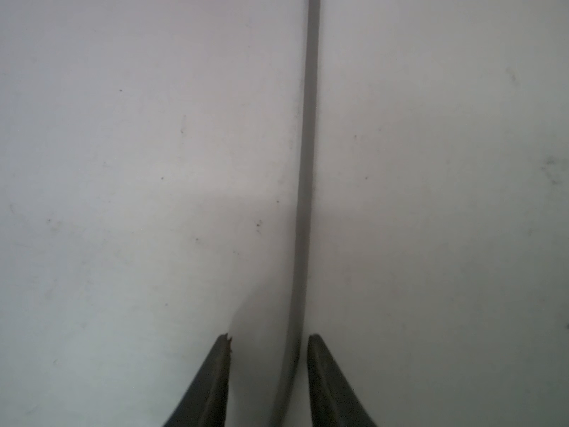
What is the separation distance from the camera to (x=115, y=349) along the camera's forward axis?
0.310ft

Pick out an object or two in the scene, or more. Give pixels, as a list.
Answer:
- grey cable [306,185]

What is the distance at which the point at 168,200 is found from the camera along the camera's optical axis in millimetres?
107

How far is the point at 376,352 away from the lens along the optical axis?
10.3cm

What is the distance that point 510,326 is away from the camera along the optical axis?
110 millimetres

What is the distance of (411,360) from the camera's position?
0.341 ft

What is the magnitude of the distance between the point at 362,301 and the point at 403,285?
0.063 feet

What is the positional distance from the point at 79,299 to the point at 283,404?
0.307 ft

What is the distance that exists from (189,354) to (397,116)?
140mm

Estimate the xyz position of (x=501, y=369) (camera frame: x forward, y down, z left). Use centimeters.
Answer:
(10.7, 6.1, -9.1)

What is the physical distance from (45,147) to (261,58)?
0.112 meters

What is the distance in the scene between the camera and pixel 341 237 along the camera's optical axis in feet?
0.363

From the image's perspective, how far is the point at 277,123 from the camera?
0.386ft

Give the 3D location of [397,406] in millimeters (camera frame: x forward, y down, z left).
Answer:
(101, 73, -45)

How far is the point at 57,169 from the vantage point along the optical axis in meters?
0.105

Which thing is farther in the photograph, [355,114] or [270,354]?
[355,114]
